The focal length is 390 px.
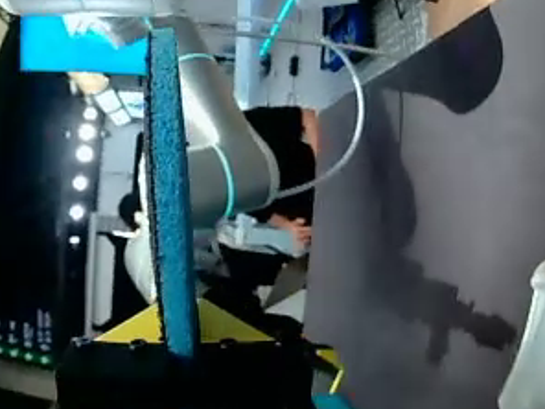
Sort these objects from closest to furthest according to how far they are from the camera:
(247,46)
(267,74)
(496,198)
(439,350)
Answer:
1. (496,198)
2. (439,350)
3. (247,46)
4. (267,74)

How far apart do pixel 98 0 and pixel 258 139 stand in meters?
0.293

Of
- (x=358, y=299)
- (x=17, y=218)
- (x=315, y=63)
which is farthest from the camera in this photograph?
(x=17, y=218)

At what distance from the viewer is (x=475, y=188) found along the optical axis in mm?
453

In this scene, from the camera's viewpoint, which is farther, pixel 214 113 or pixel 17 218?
pixel 17 218

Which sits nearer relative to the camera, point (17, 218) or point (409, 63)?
point (409, 63)

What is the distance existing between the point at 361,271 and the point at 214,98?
0.450 m

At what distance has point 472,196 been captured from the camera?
460 mm

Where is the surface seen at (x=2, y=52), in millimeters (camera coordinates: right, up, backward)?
(-4105, 2292, -4613)

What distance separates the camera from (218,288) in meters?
0.353

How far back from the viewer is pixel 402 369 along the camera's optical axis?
56.7 centimetres

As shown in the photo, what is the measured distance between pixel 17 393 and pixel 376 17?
6.616 m

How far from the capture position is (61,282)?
16.889 feet

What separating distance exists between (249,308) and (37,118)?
587.0cm

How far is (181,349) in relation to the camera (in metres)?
0.082

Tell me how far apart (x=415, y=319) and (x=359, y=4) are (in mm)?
2179

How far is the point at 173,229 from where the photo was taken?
0.081 m

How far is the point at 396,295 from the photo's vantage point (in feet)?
2.038

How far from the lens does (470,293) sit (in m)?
0.447

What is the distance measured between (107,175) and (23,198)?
1.368 meters

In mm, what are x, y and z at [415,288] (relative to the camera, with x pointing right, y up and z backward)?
(225, -133, -572)

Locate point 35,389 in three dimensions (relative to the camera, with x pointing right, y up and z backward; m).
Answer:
(-3.526, -3.142, -4.895)
